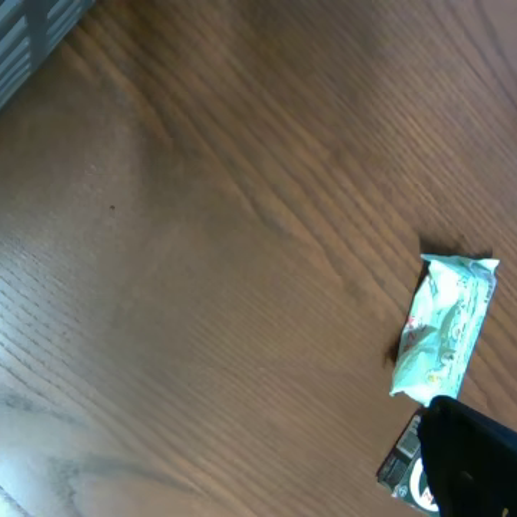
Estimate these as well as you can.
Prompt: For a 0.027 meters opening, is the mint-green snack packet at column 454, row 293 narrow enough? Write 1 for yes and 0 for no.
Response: 0

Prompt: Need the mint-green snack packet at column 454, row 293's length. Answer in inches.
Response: Looks like 4.3 inches.

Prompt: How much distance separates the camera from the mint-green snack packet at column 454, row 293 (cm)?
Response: 33.2 centimeters.

